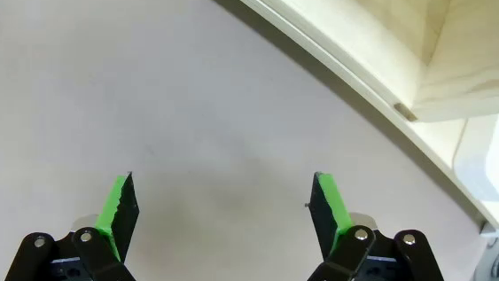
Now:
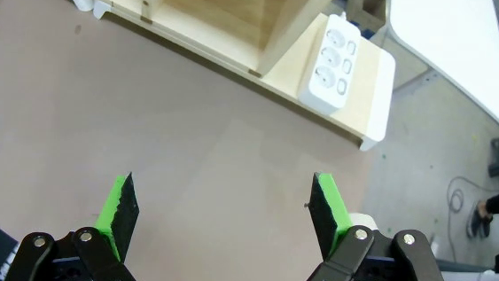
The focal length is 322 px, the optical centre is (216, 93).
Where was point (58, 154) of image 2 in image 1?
[2, 191]
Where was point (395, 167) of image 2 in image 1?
hidden
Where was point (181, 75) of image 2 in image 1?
[253, 76]
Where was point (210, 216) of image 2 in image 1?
out of view
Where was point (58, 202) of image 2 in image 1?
[0, 267]
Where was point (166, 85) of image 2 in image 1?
[220, 92]
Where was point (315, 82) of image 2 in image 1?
[494, 153]
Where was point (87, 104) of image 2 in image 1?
[60, 106]
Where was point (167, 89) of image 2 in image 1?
[222, 102]
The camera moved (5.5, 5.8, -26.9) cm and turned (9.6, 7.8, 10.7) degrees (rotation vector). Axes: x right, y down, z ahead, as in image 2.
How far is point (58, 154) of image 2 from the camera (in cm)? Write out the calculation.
In image 1: (2, 191)
Lens distortion: too large to triangulate
Estimated depth ≈ 44.6 cm
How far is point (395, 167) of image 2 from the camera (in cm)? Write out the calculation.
In image 1: hidden, so can't triangulate
Estimated depth ≈ 160.6 cm
